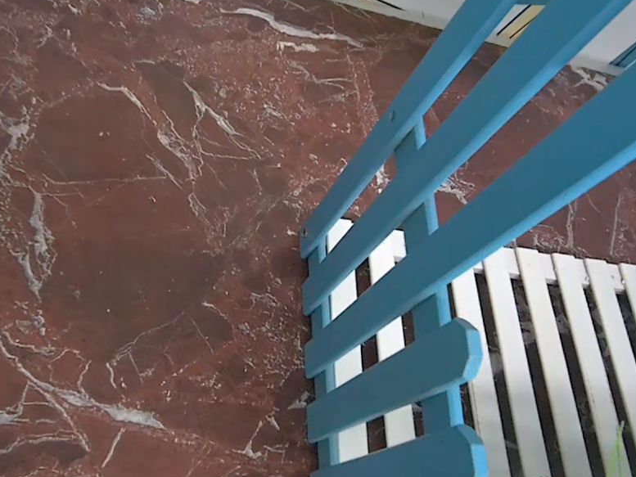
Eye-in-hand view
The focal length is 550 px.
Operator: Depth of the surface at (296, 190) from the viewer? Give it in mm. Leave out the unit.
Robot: 416
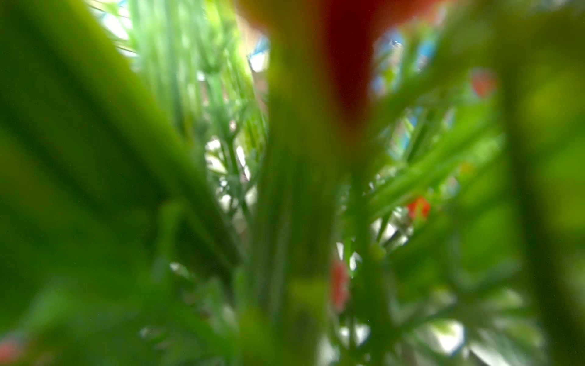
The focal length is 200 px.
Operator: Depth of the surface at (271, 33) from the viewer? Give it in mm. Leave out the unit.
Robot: 43
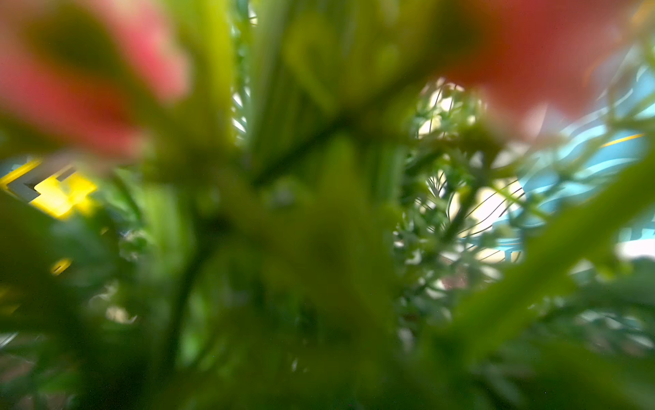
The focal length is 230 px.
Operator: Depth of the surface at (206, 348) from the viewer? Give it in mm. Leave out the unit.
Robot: 84
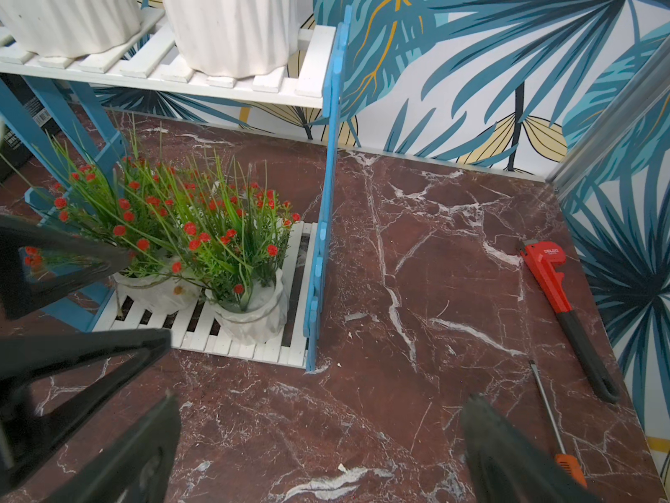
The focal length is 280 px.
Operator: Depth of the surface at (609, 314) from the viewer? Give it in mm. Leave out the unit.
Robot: 481
